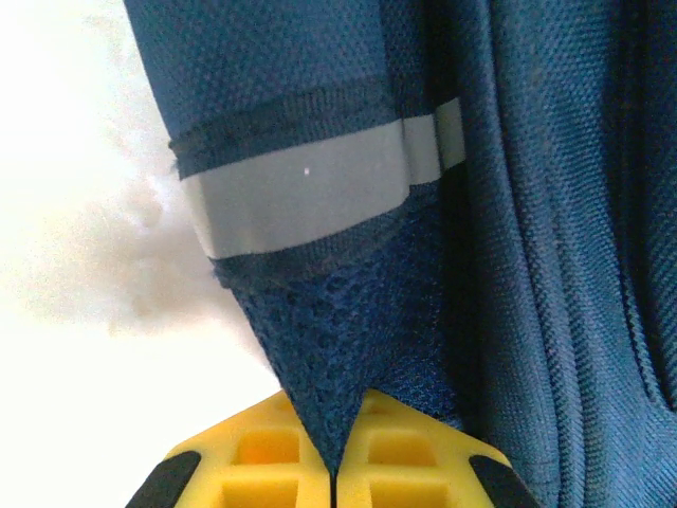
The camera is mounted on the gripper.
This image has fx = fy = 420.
Prompt: What distance separates the spot at [80, 336] from the bag near [550, 211] in mm?
Response: Approx. 110 mm

Prompt: How far away from the viewer does the bag near [550, 211] sit in mm?
Response: Approx. 86 mm

Prompt: The spot at [80, 336] — depth in mm?
Response: Approx. 98 mm

Prompt: Find the distance between the spot at [543, 216] and the camera. [mm]
Response: Approx. 85 mm

Prompt: How far from the camera would you say the spot at [673, 241] is in mm?
Response: Approx. 88 mm

Prompt: Measure the spot at [304, 433] to the spot at [673, 241], straight line. [mm]
Response: Approx. 87 mm

